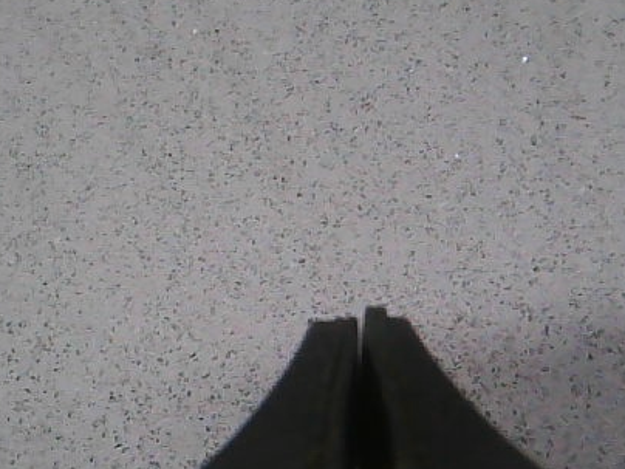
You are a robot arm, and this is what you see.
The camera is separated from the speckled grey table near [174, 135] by 413 millimeters.
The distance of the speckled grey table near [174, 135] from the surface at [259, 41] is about 71 millimeters.
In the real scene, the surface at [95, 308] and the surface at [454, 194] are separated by 184 millimeters, point to point.
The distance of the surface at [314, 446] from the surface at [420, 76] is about 322 millimeters.
